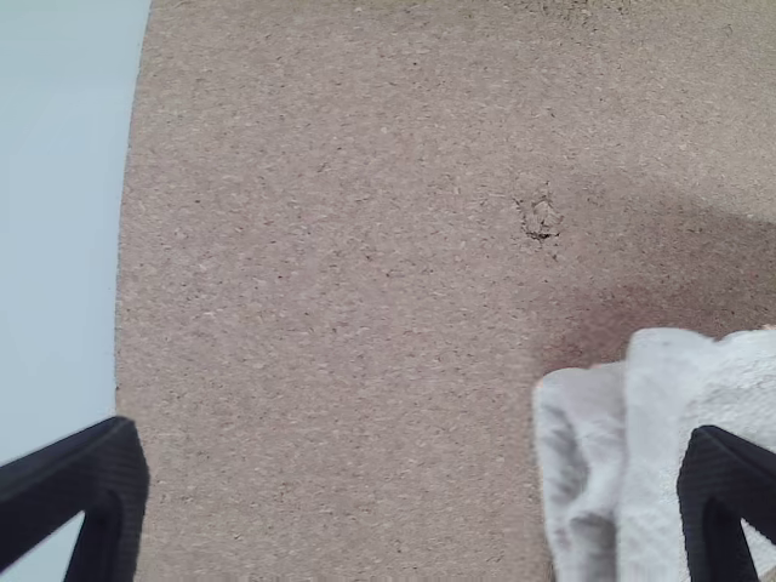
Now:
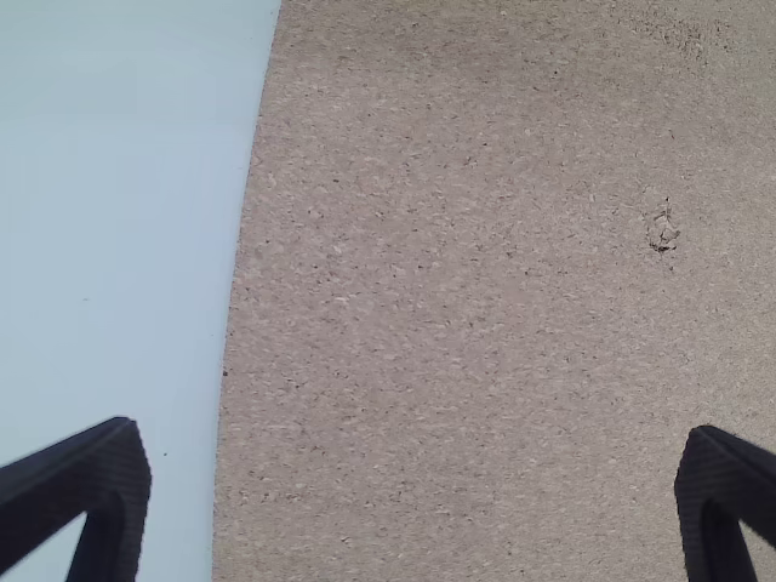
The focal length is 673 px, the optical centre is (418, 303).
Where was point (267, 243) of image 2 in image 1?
[141, 266]
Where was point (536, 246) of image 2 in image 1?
[397, 247]
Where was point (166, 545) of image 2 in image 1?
hidden
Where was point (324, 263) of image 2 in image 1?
[191, 281]
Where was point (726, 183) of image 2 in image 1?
[621, 158]
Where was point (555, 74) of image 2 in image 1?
[415, 65]
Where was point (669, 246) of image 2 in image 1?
[552, 233]
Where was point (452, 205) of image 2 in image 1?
[308, 213]
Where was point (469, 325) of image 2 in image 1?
[333, 331]
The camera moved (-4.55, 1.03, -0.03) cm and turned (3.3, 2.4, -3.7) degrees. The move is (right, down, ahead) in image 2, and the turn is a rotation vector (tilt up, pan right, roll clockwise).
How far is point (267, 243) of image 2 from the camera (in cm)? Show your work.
Same point in image 1: (141, 266)
Lens distortion: too large to triangulate
Depth by eye ≈ 17.3 cm
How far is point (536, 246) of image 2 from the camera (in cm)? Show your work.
Same point in image 1: (397, 247)
Lens distortion: small
With the camera's turn undone = (397, 247) rotated by (-3.3, -2.4, 3.7) degrees = (371, 284)
Parallax in x = 371 − 536 = -165 px
Pixels from centre = 371 − 418 = -47 px
Depth = (focal length × move right − pixels from centre × move ahead) ÷ parallax = (673 × (-4.55) − (-47) × (-0.03)) ÷ (-165) = (-3062.15 − 1.41) ÷ (-165) = -3063.56 ÷ (-165) = 18.6 cm
